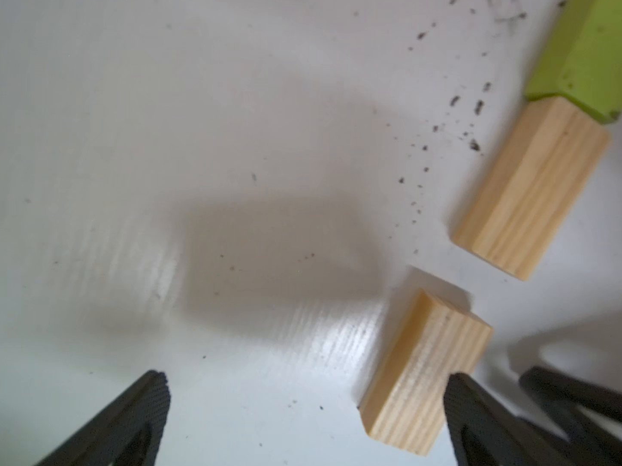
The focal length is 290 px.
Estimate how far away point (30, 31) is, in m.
0.09
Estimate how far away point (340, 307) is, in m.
0.12
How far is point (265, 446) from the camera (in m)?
0.13
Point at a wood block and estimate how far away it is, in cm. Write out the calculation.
Pixel: (439, 347)
Opposite edges: (385, 443), (458, 308)
Size in the image = √((458 - 385)² + (443 - 308)²) = 153 px
True size ≈ 6.2 cm
Depth = focal length · true size / size in the image = 290 · 6.2 / 153 = 11.8 cm
